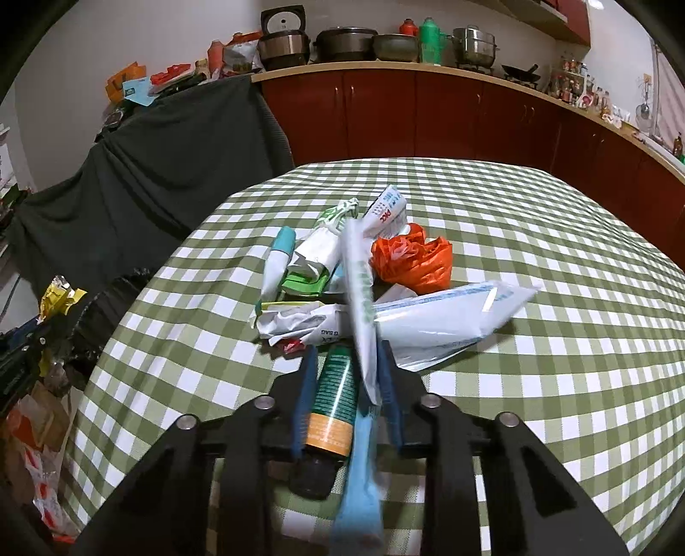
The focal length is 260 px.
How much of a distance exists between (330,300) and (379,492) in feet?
0.355

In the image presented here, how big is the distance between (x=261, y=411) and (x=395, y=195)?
0.543 feet

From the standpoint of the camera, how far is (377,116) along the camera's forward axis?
39.94 inches

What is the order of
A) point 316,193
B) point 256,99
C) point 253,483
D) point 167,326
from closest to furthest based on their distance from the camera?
point 253,483, point 167,326, point 316,193, point 256,99

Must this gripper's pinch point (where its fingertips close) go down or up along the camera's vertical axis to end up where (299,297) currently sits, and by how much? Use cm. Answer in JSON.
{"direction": "up", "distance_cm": 3.1}

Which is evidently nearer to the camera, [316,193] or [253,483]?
[253,483]

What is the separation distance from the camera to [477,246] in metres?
0.196

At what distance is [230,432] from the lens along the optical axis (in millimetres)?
62

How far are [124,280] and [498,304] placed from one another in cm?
48.9

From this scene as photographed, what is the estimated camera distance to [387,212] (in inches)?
6.94

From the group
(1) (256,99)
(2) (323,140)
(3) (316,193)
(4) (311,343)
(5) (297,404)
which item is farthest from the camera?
(2) (323,140)

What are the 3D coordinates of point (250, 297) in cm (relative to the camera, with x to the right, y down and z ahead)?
(-6.6, 0.7, 17.2)

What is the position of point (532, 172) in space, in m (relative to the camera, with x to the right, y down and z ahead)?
(0.355, -0.221, 0.374)

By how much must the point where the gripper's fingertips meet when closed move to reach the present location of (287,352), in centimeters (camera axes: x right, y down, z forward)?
(-3.3, -0.2, 0.7)

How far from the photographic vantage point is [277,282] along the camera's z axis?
0.531 ft

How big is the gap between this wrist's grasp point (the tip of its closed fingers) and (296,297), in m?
0.057

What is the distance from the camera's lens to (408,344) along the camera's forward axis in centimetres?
12.3

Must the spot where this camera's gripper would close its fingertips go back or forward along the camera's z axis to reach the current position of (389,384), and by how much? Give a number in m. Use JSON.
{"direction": "back", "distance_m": 0.042}

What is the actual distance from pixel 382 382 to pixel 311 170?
36.0 centimetres

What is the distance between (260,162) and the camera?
1067mm

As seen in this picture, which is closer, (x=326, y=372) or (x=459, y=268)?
(x=326, y=372)

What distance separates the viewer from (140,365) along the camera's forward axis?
0.134m

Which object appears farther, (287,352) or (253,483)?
(287,352)

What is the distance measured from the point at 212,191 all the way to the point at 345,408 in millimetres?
1288

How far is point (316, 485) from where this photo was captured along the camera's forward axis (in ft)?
0.277

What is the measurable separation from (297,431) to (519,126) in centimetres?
170.5

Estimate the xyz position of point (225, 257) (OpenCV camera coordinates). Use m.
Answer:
(-0.102, -0.026, 0.204)
